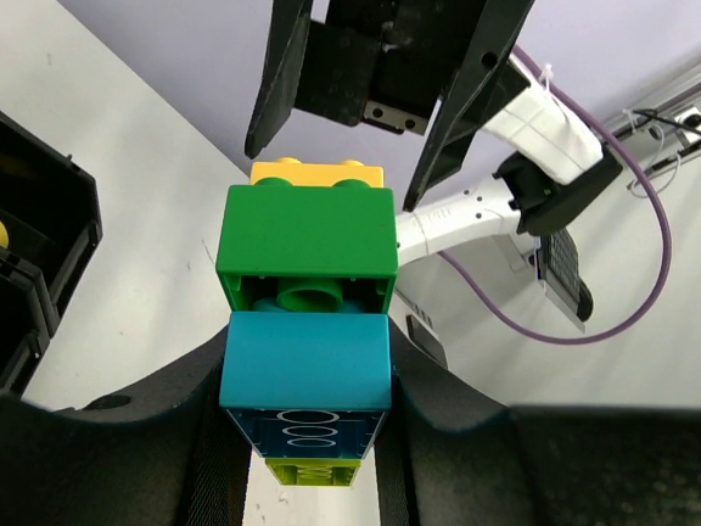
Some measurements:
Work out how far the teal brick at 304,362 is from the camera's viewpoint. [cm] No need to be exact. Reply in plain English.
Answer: The teal brick at 304,362 appears at a camera distance of 9 cm.
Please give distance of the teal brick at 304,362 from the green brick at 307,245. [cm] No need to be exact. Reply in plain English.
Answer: The vector from the teal brick at 304,362 to the green brick at 307,245 has a length of 2 cm.
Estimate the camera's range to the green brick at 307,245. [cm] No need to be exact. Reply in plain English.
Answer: The distance from the camera to the green brick at 307,245 is 9 cm.
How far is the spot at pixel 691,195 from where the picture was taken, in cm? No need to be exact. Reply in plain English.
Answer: The z-distance from the camera to the spot at pixel 691,195 is 103 cm.
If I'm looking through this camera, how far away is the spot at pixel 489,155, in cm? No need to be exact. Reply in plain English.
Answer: In this image, the depth of the spot at pixel 489,155 is roughly 80 cm.
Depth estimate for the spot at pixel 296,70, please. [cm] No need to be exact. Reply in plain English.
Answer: The z-distance from the camera to the spot at pixel 296,70 is 24 cm.
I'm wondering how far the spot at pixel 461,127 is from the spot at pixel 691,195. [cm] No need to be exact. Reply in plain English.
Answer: A straight line from the spot at pixel 691,195 to the spot at pixel 461,127 would be 104 cm long.
